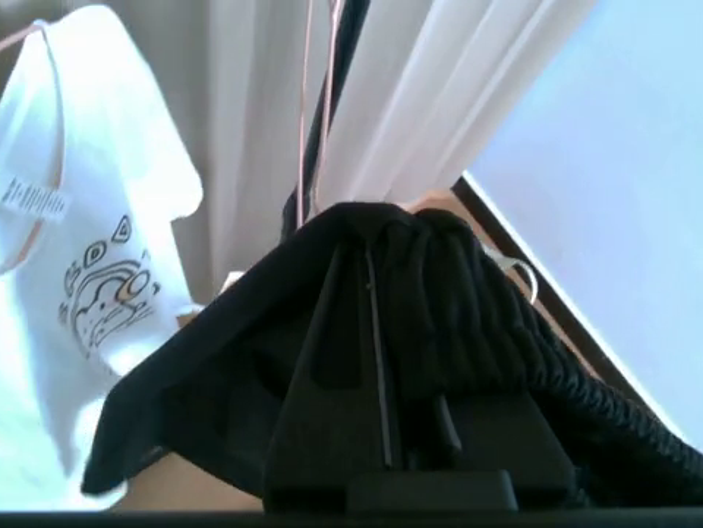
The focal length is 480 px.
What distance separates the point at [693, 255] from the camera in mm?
Approx. 1210 millimeters

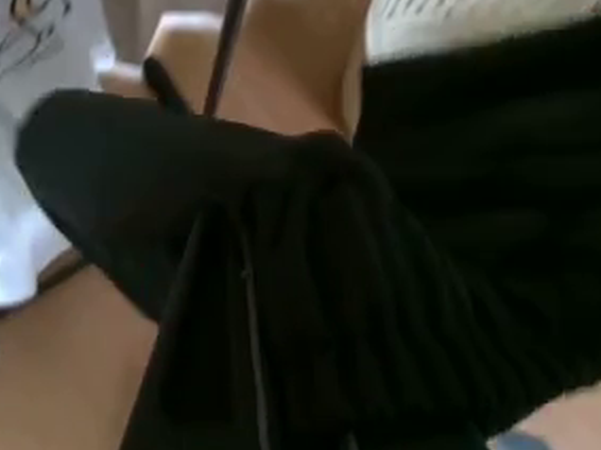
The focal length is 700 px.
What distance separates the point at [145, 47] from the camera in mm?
Approx. 1277 millimeters

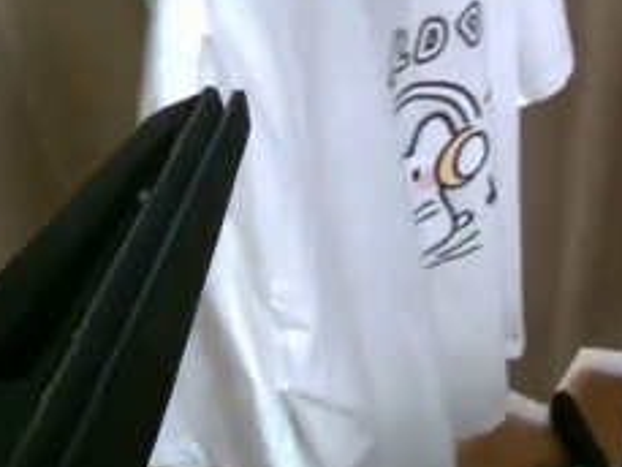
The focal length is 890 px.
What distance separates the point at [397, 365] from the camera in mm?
Approx. 684 millimeters

